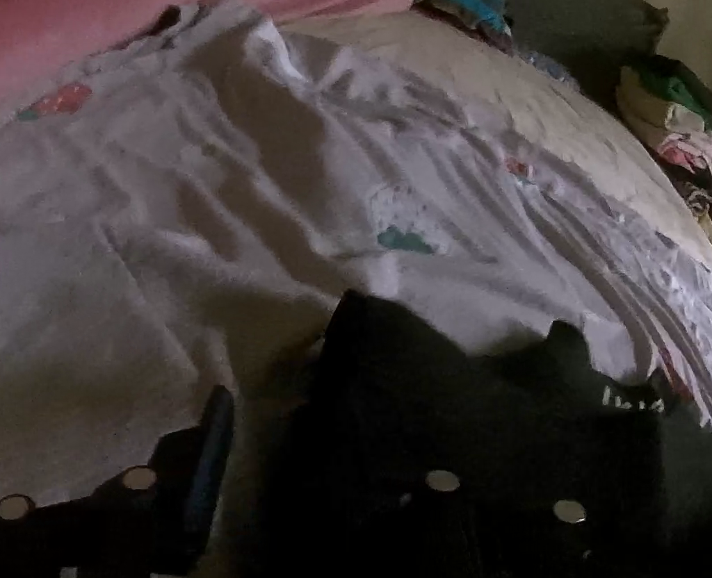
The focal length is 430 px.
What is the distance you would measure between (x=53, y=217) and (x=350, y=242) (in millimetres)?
154

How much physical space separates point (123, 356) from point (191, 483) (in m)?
0.088

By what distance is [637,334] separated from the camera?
30.4 centimetres

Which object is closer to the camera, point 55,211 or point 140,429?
point 140,429

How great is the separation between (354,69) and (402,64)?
0.743 ft

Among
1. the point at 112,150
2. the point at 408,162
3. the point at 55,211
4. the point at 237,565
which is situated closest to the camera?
the point at 237,565

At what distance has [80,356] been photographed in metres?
0.137

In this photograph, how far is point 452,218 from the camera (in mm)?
286

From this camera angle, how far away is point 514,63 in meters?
1.143

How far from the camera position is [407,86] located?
468 millimetres

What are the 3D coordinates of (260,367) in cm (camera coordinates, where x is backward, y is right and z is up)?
(-15.8, -3.6, -3.0)

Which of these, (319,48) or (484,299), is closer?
(484,299)

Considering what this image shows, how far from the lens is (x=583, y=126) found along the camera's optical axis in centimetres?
92.4

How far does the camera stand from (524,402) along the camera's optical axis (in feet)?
0.577

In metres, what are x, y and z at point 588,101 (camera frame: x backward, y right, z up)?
(-1.327, 0.896, 0.689)

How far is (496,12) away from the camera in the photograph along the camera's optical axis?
1210mm

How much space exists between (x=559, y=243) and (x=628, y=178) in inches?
25.34

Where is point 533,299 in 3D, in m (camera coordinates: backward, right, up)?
(-0.254, 0.112, -0.006)

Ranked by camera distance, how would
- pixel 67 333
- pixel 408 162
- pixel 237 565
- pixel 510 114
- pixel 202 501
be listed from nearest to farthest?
1. pixel 202 501
2. pixel 237 565
3. pixel 67 333
4. pixel 408 162
5. pixel 510 114

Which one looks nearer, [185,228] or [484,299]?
[185,228]

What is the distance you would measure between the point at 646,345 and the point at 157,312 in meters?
0.354

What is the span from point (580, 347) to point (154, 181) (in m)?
0.267

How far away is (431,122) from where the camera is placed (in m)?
0.370
